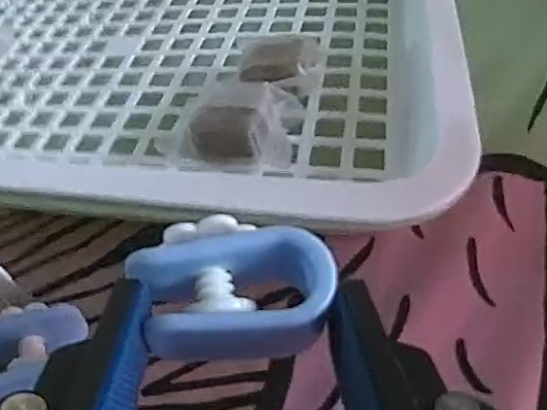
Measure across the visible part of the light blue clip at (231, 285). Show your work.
Real size: about 2.5 cm
Opposite edges: (229, 233), (234, 359)
Apparent size = sqrt((234 - 229)^2 + (359 - 233)^2) = 126 px
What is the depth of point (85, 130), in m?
0.242
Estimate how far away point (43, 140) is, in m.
0.241
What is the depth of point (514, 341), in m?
0.153
